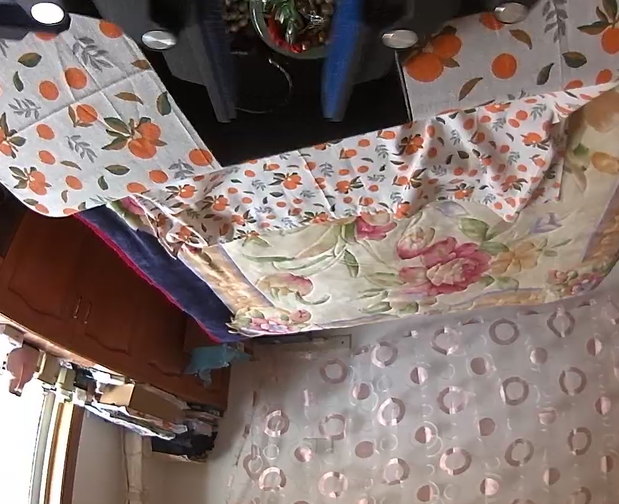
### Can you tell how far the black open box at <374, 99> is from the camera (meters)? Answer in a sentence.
From the lens, the black open box at <374, 99> is about 0.211 m away.

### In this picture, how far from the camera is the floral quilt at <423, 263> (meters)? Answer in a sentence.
Along the camera's viewing axis, the floral quilt at <423, 263> is 0.974 m out.

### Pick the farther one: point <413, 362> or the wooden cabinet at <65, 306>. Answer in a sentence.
Of the two, point <413, 362> and the wooden cabinet at <65, 306>, the farther is point <413, 362>.

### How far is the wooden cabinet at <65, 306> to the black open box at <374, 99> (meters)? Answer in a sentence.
The Euclidean distance from the wooden cabinet at <65, 306> to the black open box at <374, 99> measures 1.439 m.

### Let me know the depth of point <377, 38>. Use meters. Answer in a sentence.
The camera is separated from point <377, 38> by 0.073 m.

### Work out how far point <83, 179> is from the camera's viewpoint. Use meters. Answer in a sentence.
The camera is separated from point <83, 179> by 0.326 m.

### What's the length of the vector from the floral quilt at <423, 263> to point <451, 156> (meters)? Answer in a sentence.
Measured point to point, the floral quilt at <423, 263> and point <451, 156> are 0.404 m apart.

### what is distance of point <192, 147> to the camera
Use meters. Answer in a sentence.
Point <192, 147> has a depth from the camera of 0.293 m.

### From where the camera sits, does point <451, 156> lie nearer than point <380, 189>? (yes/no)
Yes.

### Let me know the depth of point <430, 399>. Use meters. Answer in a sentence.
Point <430, 399> appears at a camera distance of 1.738 m.

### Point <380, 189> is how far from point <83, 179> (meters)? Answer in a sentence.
Taking depth into account, point <83, 179> and point <380, 189> are 0.555 m apart.

